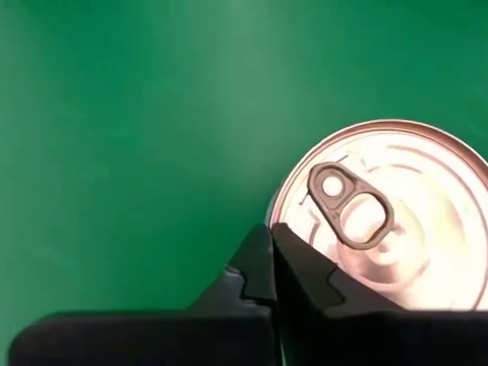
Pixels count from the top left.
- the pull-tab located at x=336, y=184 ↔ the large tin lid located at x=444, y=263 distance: 5.3 cm
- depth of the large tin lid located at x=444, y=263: 12.7 cm
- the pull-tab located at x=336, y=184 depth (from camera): 12.6 cm
